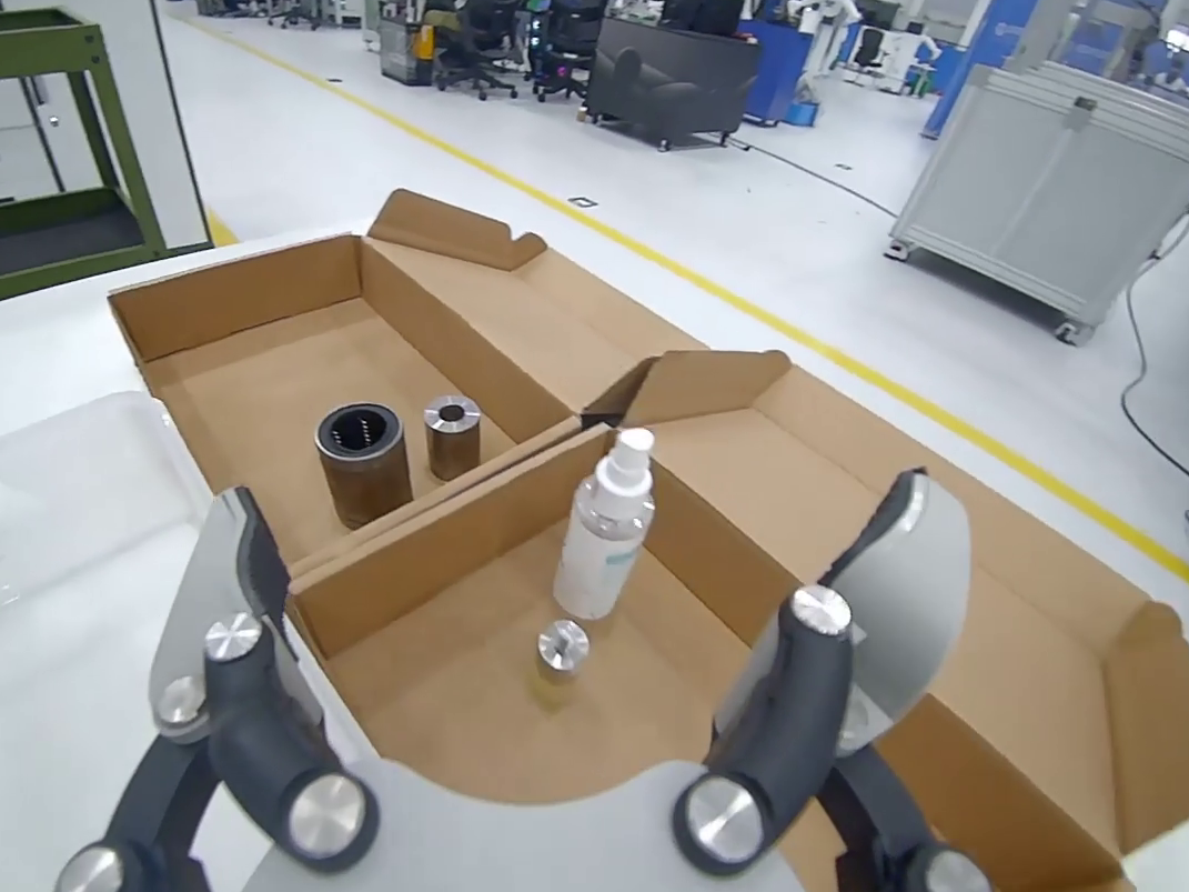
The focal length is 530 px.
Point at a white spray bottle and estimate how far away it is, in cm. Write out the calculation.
Pixel: (610, 521)
Edges: (572, 514), (646, 532)
Size in pixels = √((646 - 572)² + (532 - 514)²) = 76 px
Physical size ≈ 3.8 cm
Depth = focal length × physical size / size in pixels = 530 × 3.8 / 76 = 26.5 cm
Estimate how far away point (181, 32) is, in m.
4.45
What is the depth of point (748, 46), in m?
3.33
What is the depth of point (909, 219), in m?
2.50
